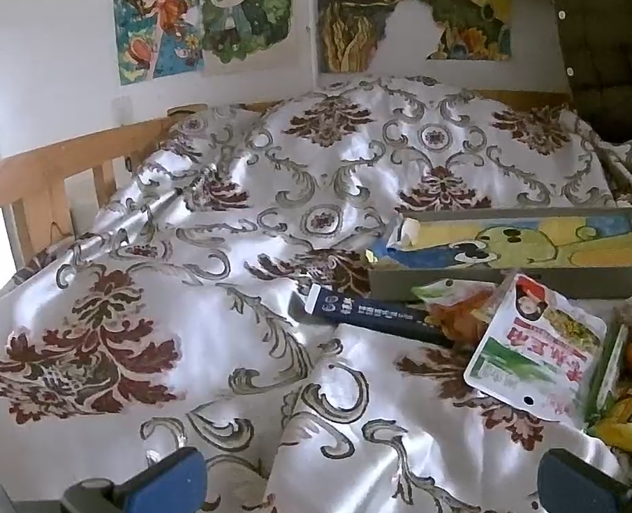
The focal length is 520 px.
I'd like the distance from the camera to pixel (69, 3). In centimeters, please. No need to be exact. -> 127 cm
How far from the camera would you say pixel (473, 278) is? In centimeters, please. No need to be exact. -> 50 cm
Pick the nearer of pixel (533, 120) and pixel (426, 216). -> pixel (426, 216)
Work out how far pixel (325, 60) is from the camera's viewpoint. In centimeters, please. No need to be exact. -> 132 cm
